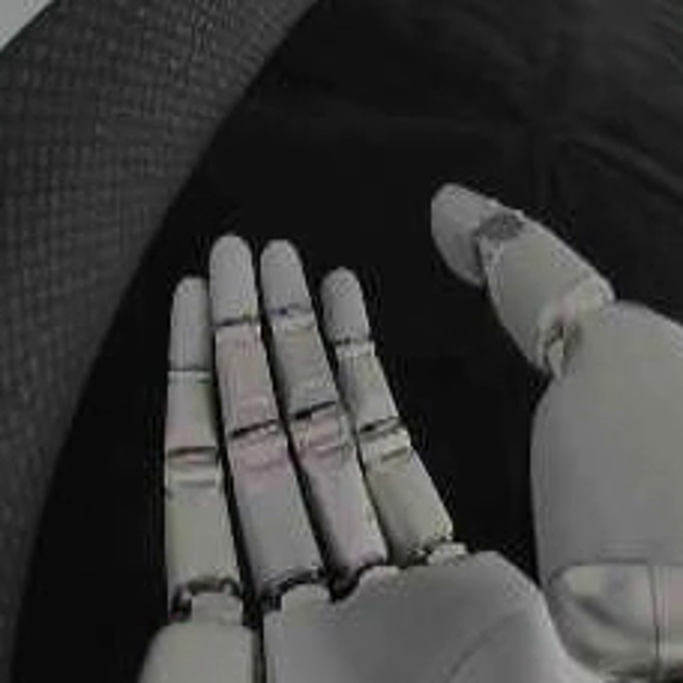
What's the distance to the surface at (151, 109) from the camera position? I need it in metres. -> The surface at (151, 109) sits about 0.219 m away.
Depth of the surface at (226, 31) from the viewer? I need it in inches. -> Maybe 10.1 in.
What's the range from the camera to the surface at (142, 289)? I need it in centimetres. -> Close to 26.3 cm.
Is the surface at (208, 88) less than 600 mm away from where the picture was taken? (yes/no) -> yes
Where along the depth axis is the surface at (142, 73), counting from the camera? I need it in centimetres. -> Somewhere near 19.9 cm.
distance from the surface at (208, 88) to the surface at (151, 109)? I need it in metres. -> Just about 0.061 m.
